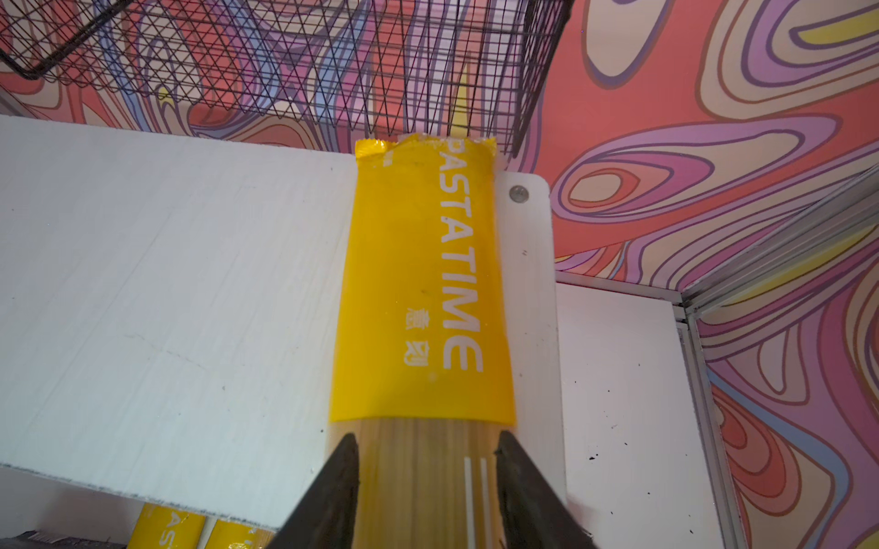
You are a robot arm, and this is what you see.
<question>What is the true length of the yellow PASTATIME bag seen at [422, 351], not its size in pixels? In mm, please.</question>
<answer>140 millimeters or so.</answer>
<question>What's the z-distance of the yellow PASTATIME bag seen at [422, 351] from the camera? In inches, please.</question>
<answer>4.8 inches or so.</answer>
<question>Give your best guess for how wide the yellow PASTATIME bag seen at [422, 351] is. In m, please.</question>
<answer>I'd estimate 0.077 meters.</answer>
